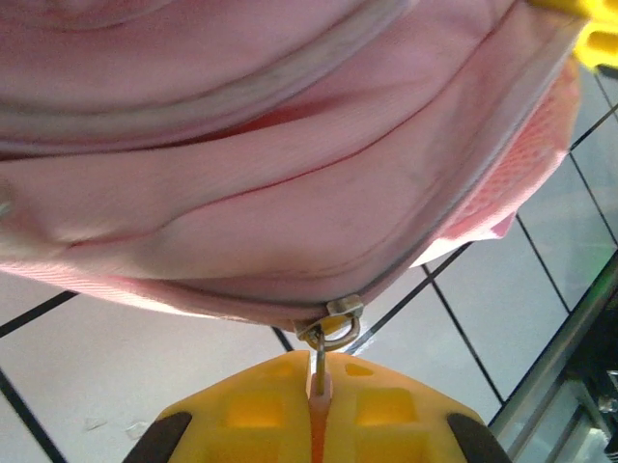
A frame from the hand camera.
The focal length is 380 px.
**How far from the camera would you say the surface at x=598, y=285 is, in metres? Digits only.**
0.313

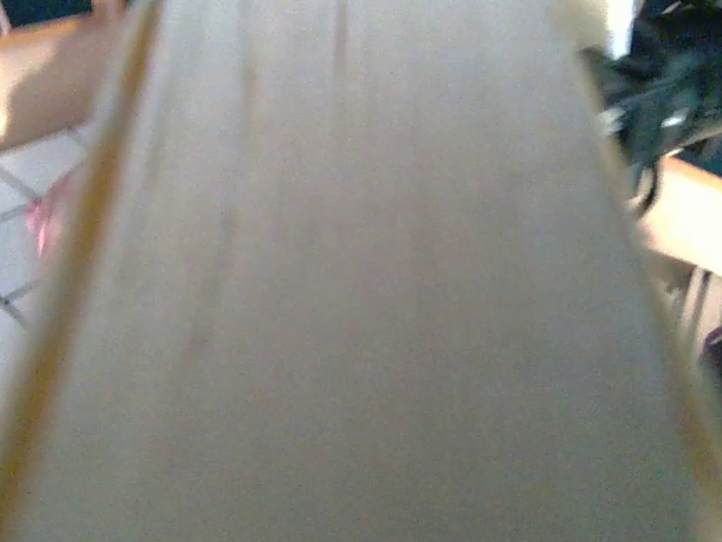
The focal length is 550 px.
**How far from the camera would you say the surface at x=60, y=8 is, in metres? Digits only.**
0.616

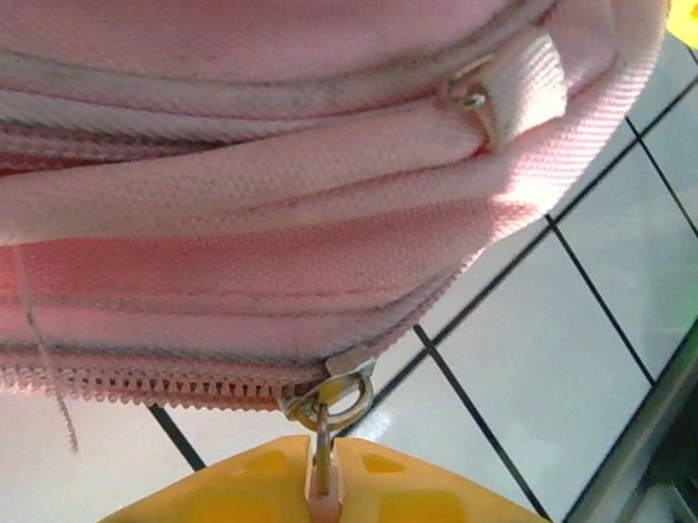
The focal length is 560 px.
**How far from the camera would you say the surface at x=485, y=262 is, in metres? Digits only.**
0.258

